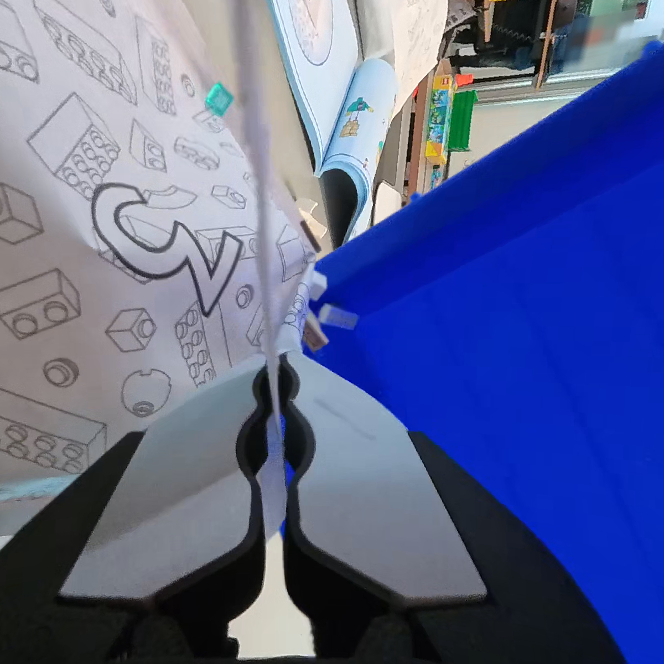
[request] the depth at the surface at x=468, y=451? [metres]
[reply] That's 0.202 metres.
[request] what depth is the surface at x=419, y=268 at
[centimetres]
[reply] Somewhere near 19.7 centimetres.
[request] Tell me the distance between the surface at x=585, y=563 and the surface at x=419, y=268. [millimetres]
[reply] Close to 140 millimetres.
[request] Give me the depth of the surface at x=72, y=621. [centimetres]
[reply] It's roughly 5.3 centimetres from the lens.
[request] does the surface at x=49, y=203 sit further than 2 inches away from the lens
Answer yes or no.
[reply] yes
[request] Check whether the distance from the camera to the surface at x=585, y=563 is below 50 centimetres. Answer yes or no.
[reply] yes
